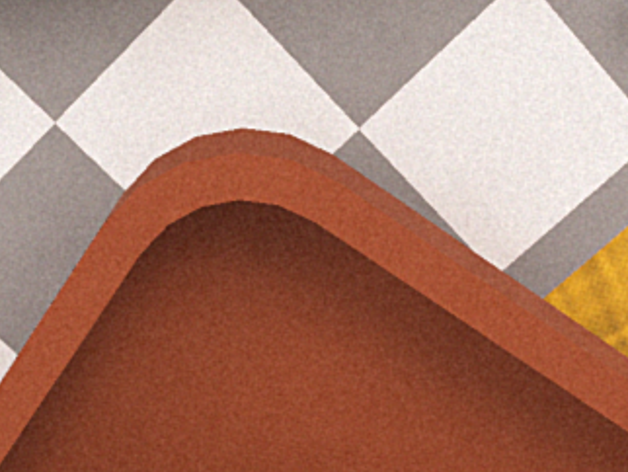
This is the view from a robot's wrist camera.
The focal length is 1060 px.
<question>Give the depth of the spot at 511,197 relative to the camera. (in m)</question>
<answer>~0.197 metres</answer>
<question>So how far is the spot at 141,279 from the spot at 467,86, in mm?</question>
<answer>~69 millimetres</answer>
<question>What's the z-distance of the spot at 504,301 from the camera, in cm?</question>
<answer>~17.8 centimetres</answer>
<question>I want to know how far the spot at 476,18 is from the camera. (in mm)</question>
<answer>~188 millimetres</answer>
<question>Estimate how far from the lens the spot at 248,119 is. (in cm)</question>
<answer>~19.2 centimetres</answer>
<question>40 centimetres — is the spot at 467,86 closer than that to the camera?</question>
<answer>yep</answer>
